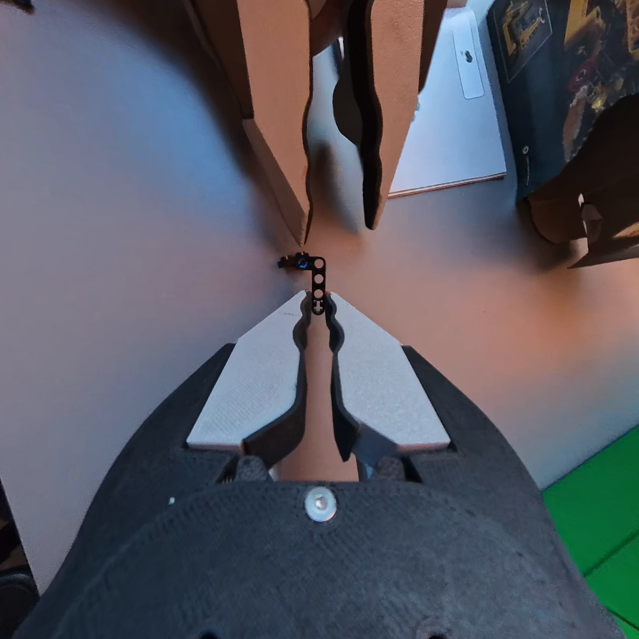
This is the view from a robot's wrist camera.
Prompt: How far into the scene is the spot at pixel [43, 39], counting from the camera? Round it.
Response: 15 cm

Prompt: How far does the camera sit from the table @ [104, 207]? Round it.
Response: 15 cm

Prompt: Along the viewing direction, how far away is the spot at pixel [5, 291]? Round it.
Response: 15 cm

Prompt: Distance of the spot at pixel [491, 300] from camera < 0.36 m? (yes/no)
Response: yes

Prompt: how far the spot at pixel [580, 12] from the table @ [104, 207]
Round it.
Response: 28 cm

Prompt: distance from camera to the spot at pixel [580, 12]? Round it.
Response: 14 cm

